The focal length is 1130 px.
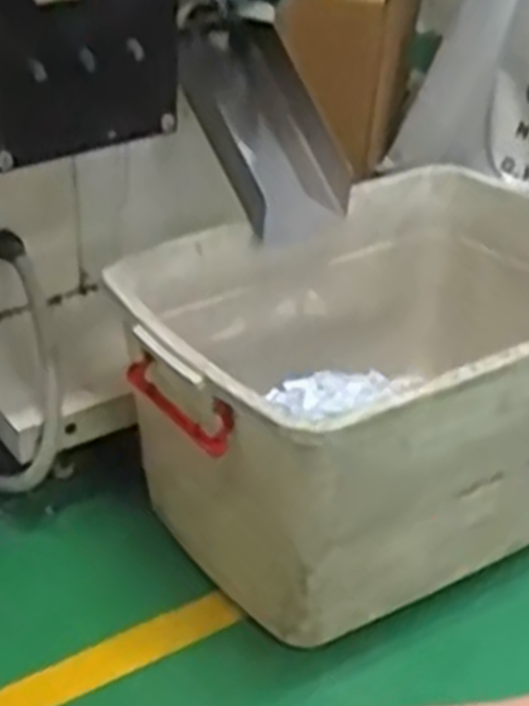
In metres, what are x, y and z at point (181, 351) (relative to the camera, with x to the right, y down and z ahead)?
(-0.081, 0.001, 1.111)

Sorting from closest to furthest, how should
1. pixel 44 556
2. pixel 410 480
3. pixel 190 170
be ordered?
pixel 410 480
pixel 44 556
pixel 190 170

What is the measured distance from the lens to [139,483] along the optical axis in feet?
4.476

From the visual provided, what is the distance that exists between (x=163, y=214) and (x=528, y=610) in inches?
28.15

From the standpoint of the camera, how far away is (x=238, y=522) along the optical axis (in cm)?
113.1

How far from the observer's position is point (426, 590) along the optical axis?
124.1 cm

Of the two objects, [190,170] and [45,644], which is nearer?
[45,644]

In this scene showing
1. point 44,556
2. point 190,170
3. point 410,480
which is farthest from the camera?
point 190,170

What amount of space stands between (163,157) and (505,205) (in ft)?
1.433

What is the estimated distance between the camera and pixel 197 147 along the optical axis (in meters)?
1.545

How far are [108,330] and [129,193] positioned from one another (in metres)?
0.179

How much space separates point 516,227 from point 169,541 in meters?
0.573

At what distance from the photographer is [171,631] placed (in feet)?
3.954

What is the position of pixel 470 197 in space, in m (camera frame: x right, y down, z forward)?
(0.258, -0.190, 1.509)

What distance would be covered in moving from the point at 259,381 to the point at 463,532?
14.66 inches

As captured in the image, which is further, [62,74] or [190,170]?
[190,170]

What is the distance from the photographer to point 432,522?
1.172 metres

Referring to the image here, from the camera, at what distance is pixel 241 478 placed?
1.095 m

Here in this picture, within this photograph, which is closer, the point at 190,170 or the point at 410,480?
the point at 410,480

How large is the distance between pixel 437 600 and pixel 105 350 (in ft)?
1.718

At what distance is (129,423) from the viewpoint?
1347 mm

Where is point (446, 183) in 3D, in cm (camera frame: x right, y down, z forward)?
(23.5, -21.4, 155.7)

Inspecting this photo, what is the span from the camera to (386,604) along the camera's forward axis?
120.8 centimetres
